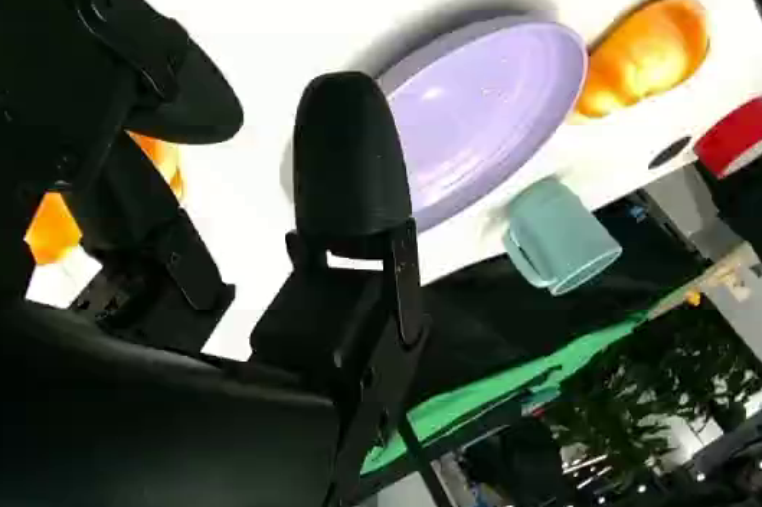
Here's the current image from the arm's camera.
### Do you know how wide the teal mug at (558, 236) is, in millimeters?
roughly 116 mm

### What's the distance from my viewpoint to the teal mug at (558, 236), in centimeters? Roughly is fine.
roughly 53 cm

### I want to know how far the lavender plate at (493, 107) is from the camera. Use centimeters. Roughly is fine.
roughly 38 cm

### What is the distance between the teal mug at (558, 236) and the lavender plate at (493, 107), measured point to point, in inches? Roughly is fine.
roughly 8 in

